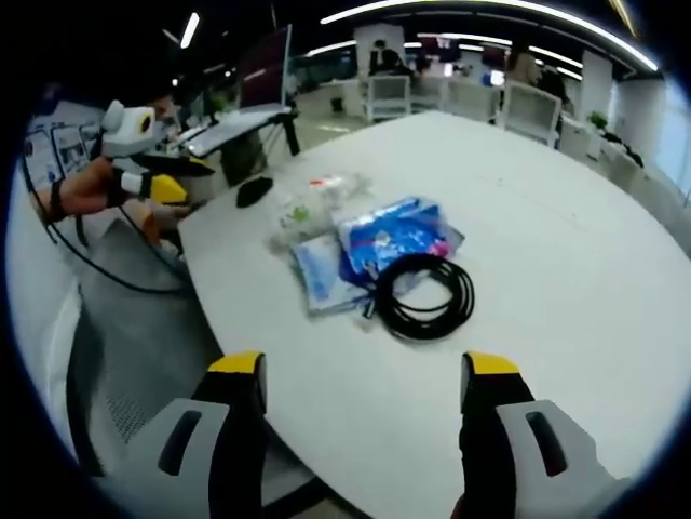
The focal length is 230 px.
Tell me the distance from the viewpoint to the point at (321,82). 358.3 centimeters
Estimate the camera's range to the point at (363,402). 17.6 centimeters
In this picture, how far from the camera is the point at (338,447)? 14.5 centimeters
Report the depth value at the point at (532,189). 39.2 centimeters
